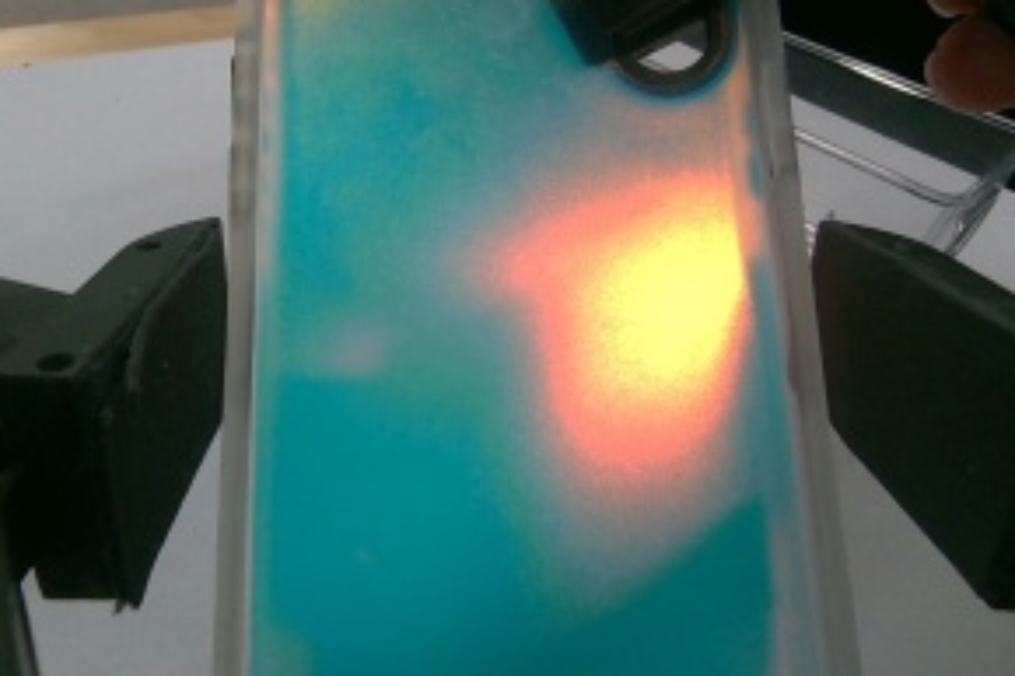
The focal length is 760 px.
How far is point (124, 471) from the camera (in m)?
0.069
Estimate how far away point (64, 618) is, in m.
0.161
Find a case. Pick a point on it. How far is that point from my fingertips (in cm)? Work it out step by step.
Where the fingertips would meet: at (505, 269), depth ≈ 11.2 cm
Case: at (526, 488), depth ≈ 8.3 cm
Ahead = object depth - fingertip depth = 8.3 - 11.2 = -2.9 cm
Right of the fingertips ≈ 0.0 cm
Down from the fingertips ≈ 2.3 cm
Total distance = sqrt(ahead^2 + right^2 + down^2) = sqrt((-2.9)^2 + 0.0^2 + 2.3^2) = 3.7 cm
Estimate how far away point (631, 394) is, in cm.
8.5
